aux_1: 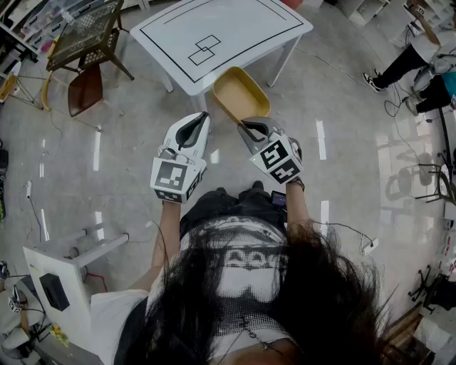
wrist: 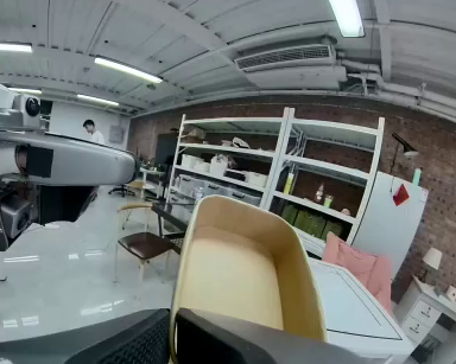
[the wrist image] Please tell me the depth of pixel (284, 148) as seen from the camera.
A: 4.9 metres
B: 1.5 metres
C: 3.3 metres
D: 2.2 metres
D
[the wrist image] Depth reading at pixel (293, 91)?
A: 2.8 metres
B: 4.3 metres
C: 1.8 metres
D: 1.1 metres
A
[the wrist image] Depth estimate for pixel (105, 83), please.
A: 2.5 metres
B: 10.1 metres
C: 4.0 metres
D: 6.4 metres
C
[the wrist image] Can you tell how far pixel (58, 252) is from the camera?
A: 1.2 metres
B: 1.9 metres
A
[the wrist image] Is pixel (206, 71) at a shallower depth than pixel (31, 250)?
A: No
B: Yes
A
